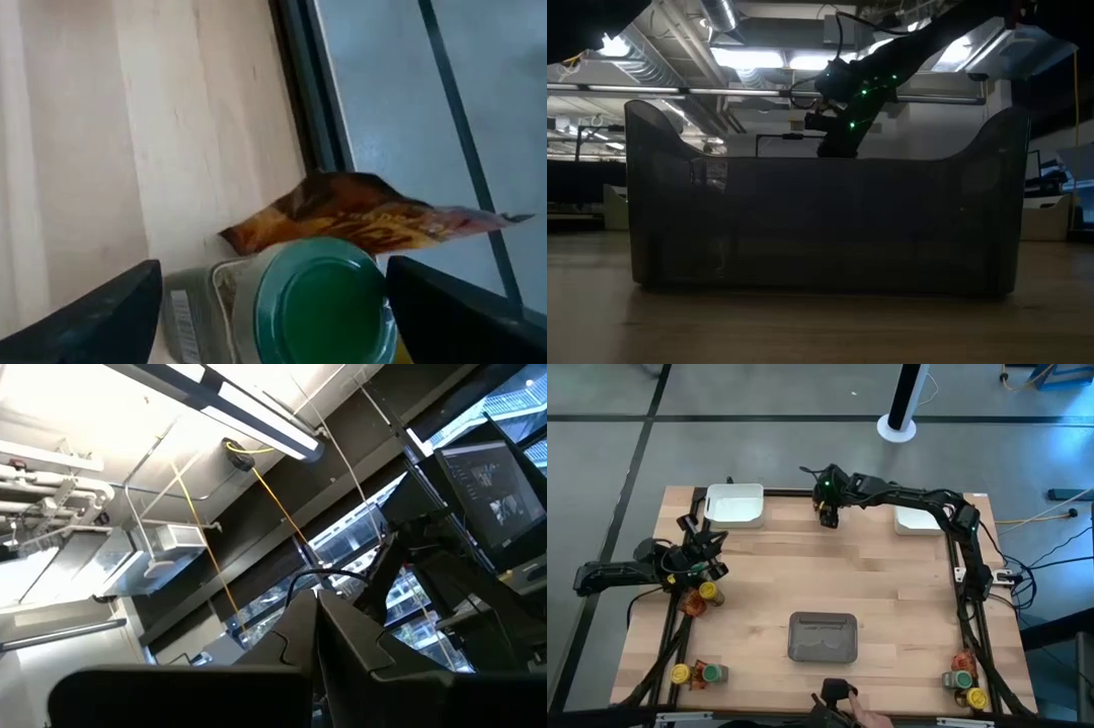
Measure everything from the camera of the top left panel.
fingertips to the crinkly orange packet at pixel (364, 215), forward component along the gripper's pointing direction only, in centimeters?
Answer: around 1.2 cm
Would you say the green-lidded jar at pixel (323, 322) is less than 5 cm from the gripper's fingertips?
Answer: yes
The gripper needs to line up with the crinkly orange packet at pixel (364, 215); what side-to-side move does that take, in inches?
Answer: right: 1.1 in
